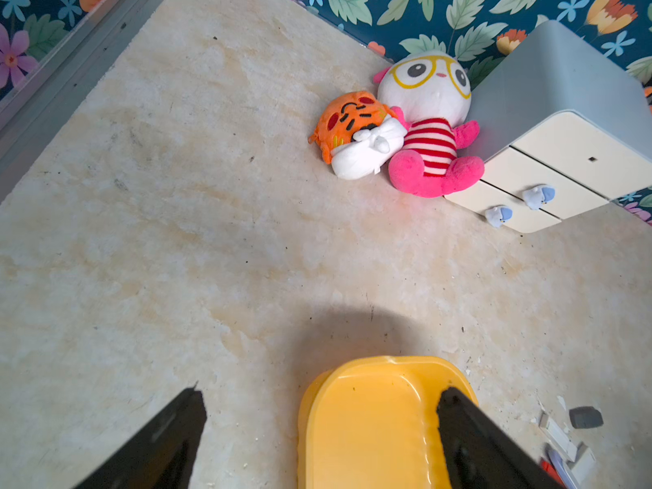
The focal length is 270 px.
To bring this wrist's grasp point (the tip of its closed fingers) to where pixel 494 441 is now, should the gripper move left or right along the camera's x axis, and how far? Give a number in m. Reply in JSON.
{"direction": "right", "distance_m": 0.042}

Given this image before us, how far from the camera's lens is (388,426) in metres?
0.275

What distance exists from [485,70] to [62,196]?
60.7cm

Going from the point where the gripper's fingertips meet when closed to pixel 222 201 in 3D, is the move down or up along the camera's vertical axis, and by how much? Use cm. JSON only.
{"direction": "up", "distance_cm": 9.4}

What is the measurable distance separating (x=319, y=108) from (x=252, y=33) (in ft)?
0.440

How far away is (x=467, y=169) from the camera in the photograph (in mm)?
325

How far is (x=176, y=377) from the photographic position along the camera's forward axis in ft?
0.761

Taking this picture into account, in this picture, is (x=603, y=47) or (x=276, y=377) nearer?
(x=276, y=377)

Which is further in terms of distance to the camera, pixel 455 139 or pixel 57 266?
pixel 455 139

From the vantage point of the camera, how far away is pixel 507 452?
6.5cm

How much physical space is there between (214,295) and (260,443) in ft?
0.421

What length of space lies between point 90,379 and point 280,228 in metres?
0.197

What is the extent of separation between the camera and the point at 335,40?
430 millimetres

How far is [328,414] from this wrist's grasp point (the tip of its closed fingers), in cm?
19.3

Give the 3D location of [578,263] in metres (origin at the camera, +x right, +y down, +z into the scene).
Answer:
(0.440, 0.032, 0.474)

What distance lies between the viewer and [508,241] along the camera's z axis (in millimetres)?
426

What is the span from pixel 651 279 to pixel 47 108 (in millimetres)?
994

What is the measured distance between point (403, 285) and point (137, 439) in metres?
0.300

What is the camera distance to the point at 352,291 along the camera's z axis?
309 mm

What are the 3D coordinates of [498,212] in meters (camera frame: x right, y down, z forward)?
(0.246, -0.043, 0.388)

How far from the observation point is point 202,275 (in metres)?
0.263

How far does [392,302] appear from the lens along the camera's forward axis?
322 millimetres

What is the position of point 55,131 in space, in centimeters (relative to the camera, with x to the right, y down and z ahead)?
(-25.9, -10.1, 26.3)

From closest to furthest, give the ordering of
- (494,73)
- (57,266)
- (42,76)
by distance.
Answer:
(57,266) < (42,76) < (494,73)

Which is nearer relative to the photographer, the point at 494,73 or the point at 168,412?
the point at 168,412

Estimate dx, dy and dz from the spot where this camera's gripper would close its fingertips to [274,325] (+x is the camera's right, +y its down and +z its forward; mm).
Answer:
(-51, 25, 175)

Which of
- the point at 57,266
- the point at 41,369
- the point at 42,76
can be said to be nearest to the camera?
the point at 41,369
